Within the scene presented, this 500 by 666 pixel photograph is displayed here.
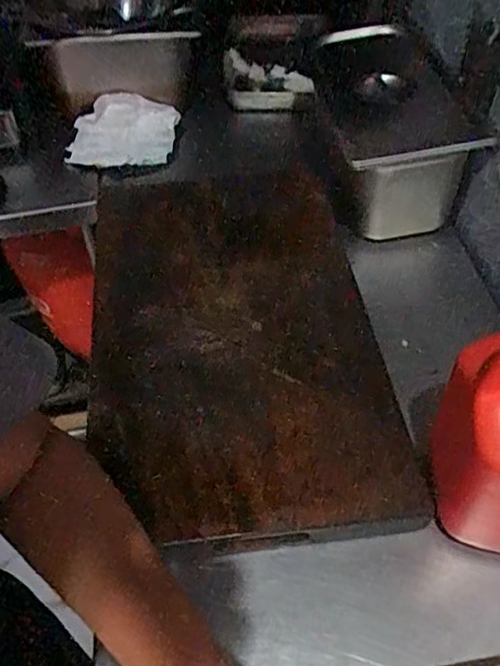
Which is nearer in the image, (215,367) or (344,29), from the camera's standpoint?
(215,367)

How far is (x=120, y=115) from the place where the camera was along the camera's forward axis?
3.431 ft

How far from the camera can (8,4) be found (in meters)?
0.983

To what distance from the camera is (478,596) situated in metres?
0.505

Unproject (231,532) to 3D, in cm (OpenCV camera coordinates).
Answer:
(-1.6, 17.1, 49.9)

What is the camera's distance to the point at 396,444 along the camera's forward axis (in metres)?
0.557

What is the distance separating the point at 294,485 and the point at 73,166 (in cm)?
67.3

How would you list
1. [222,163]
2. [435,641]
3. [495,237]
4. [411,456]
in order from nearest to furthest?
[435,641], [411,456], [495,237], [222,163]

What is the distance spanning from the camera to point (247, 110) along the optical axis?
1.089 metres

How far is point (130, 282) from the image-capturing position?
741 millimetres

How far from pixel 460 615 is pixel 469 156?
18.92 inches

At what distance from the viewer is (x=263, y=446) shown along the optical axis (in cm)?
56.6

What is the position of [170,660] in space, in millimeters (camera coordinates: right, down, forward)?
(-39, 159, 280)

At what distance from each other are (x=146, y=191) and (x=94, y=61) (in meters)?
0.268

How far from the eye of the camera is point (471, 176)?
0.698 metres

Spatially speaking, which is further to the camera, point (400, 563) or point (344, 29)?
point (344, 29)

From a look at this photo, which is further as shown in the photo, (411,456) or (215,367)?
(215,367)

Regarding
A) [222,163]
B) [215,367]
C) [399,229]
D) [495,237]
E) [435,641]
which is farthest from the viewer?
[222,163]

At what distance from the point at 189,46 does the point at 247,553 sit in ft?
2.831

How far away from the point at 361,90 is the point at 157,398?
0.609 metres

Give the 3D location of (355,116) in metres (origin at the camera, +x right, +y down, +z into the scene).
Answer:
(0.172, -0.354, 0.971)

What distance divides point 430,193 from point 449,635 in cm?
50.0

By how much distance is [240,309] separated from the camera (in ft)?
2.272
